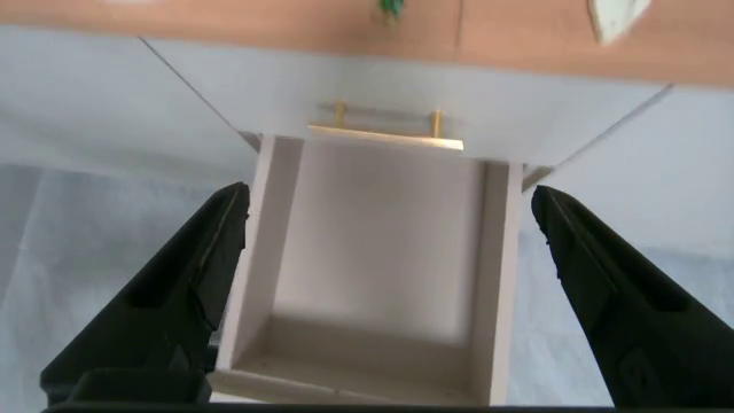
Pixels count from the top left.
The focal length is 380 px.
Determine the additional camera distance of point <434, 118> over point <216, 220>. Use centimetres. Answer in a sentence.
Answer:
It's 26.5 cm deeper.
What is the distance between the camera and the bare drawer at <379, 230> in centimetres? Tell me briefly.
Answer:
Roughly 64.0 cm.
What is the depth value of point <196, 274> in centimetres? Tell me briefly.
Answer:
8.7 cm.
Is point <139, 203> in excess of 200 cm from the lens? Write 1 for yes and 0 for no.
Answer:
0
what's the real distance the bare drawer at <379, 230> to point <591, 306>
Use centimetres. Tell me briefly.
Answer:
About 54.8 cm apart.
Depth to point <372, 238>, please. Use centimetres. Tell me briefly.
Answer:
Approximately 63.8 cm.
Would you say point <591, 306> sits under 4 cm away from the camera? Write 1 for yes and 0 for no.
Answer:
0
